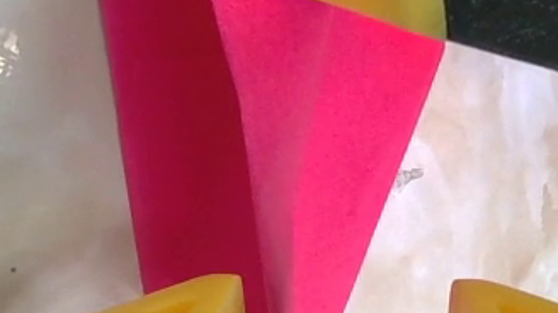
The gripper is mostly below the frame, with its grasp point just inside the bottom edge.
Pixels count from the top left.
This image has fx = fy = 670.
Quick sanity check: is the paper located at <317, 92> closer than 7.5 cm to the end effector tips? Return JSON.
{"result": true}

